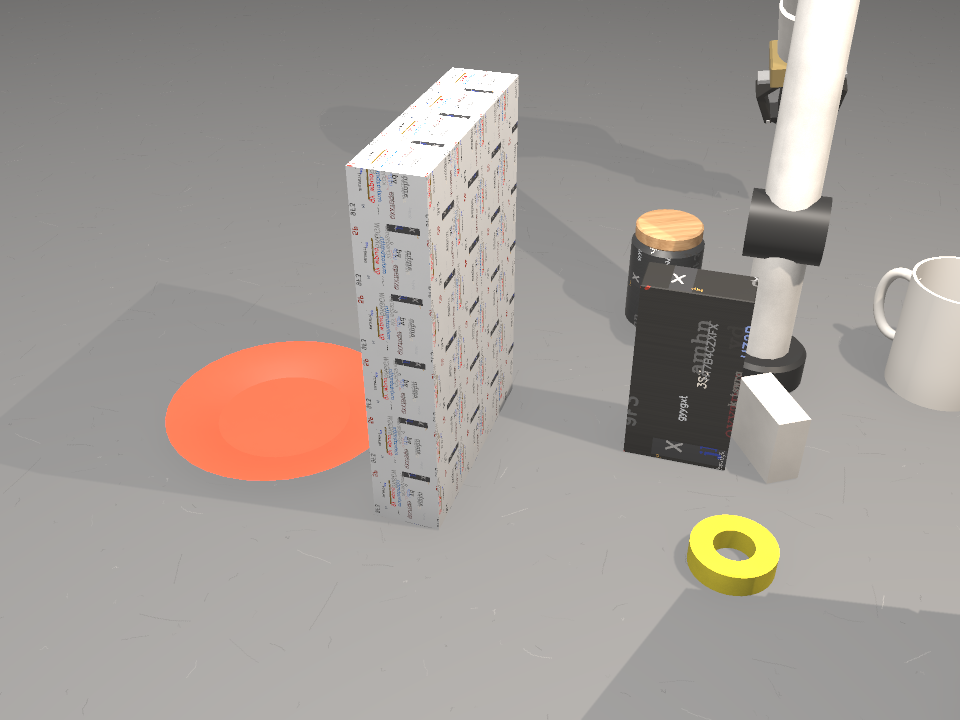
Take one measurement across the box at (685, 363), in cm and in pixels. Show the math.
Actual size ≈ 8.7 cm
Edge pixels: (633, 354), (741, 374)
Size in the image = √((741 - 633)² + (374 - 354)²) = 110 px
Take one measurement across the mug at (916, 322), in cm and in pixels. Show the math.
Actual size ≈ 13.0 cm
Edge pixels: (916, 264), (916, 404)
Size in the image = 404 - 264 = 140 px
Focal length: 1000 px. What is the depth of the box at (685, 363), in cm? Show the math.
Distance from the camera = focal length × actual size / size in the image = 1000 × 8.7 / 110 = 79.1 cm
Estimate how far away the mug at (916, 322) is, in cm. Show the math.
Distance from the camera = focal length × actual size / size in the image = 1000 × 13.0 / 140 = 92.9 cm
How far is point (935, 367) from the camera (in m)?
0.900
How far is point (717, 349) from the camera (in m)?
0.788
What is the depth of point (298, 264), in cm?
115.1
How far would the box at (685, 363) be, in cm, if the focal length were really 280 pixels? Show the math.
Distance from the camera = focal length × actual size / size in the image = 280 × 8.7 / 110 = 22.1 cm
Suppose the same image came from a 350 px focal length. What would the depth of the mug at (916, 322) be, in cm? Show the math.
Distance from the camera = focal length × actual size / size in the image = 350 × 13.0 / 140 = 32.5 cm
